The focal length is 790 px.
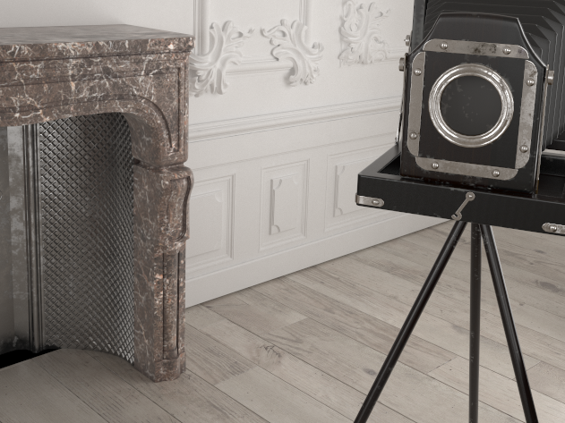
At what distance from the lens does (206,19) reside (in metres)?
3.19

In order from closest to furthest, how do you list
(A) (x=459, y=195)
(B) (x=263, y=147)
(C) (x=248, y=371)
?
(A) (x=459, y=195)
(C) (x=248, y=371)
(B) (x=263, y=147)

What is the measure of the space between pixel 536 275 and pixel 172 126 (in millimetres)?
2201

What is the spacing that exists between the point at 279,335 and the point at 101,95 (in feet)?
4.38

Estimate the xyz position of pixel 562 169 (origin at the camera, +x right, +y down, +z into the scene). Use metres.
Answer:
(0.77, -0.11, 2.13)

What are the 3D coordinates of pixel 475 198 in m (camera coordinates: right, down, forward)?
(0.44, -0.03, 1.79)

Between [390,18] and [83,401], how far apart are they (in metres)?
2.35

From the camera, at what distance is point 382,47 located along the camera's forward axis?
13.0 feet

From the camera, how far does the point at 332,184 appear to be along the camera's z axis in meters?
4.01

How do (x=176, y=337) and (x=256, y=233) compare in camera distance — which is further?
(x=256, y=233)

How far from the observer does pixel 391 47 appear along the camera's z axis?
4003 mm

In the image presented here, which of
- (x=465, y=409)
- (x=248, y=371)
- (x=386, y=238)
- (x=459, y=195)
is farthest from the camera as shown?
(x=386, y=238)

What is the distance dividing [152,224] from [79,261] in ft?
1.48

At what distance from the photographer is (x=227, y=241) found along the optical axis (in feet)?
11.9

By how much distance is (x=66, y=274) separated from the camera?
3.09 metres

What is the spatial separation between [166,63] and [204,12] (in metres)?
0.66

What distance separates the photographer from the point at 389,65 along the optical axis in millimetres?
4082

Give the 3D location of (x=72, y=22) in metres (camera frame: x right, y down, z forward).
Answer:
(-0.76, -0.68, 2.84)

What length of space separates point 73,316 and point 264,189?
1030 millimetres

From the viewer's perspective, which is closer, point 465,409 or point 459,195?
point 459,195

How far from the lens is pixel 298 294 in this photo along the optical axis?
3.71 m

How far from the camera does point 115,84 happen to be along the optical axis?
249cm
